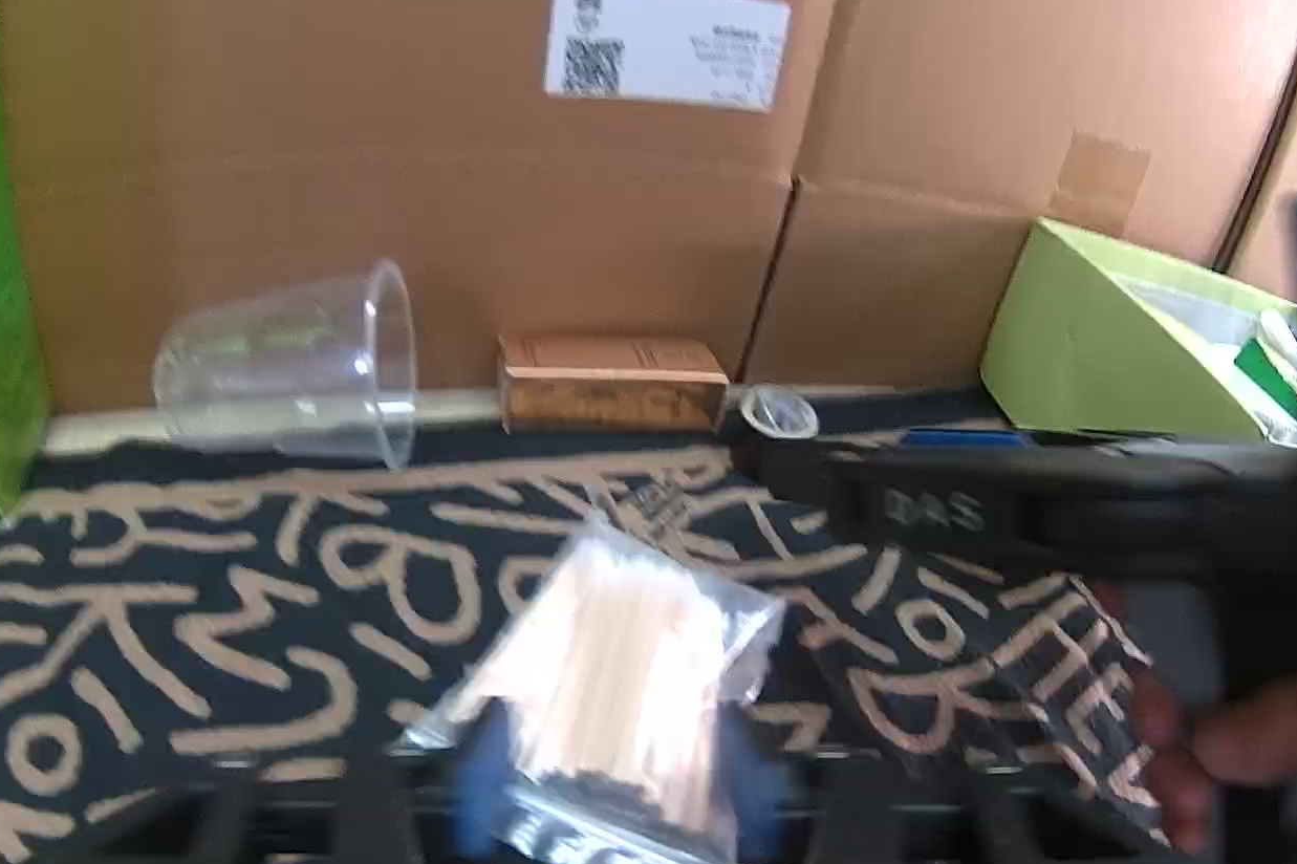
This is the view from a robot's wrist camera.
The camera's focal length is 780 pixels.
the brown box located at 553,384 span ... 8 centimeters
